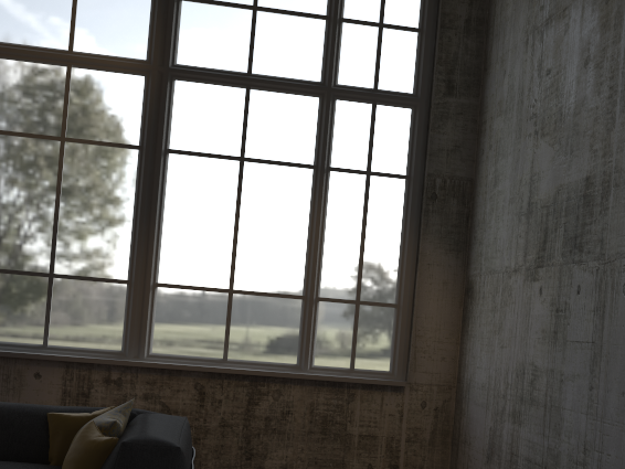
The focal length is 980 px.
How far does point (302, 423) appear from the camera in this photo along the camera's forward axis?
7.58m

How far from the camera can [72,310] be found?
7.49 meters

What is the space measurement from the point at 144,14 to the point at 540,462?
449 cm

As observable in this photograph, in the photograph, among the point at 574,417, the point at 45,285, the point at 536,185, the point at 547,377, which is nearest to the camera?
the point at 574,417

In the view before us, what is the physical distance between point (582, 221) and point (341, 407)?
2.81 m

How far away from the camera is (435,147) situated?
7.89 meters

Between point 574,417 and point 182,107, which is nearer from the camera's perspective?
point 574,417

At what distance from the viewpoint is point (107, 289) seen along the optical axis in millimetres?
7531

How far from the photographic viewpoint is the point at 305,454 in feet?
24.8

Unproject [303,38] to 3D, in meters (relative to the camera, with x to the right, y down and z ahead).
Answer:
(-0.07, -1.54, 7.88)

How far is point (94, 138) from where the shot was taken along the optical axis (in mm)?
7608

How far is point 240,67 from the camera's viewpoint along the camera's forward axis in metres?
7.80

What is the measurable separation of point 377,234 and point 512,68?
165cm

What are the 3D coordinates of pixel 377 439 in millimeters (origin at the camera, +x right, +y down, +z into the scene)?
(511, 1625, 7640)

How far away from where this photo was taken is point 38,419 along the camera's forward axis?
16.2 ft

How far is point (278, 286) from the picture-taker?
771 centimetres

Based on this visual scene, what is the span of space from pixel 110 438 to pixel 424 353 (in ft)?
12.9

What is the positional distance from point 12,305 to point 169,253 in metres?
1.23

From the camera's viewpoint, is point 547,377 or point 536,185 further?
point 536,185

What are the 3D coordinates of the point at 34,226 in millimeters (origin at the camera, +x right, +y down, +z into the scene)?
(-2094, -52, 7498)

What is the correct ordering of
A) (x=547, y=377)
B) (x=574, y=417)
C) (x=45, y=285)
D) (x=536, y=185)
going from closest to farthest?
(x=574, y=417), (x=547, y=377), (x=536, y=185), (x=45, y=285)

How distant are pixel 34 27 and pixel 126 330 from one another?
7.83 ft

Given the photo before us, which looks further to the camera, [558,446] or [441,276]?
[441,276]
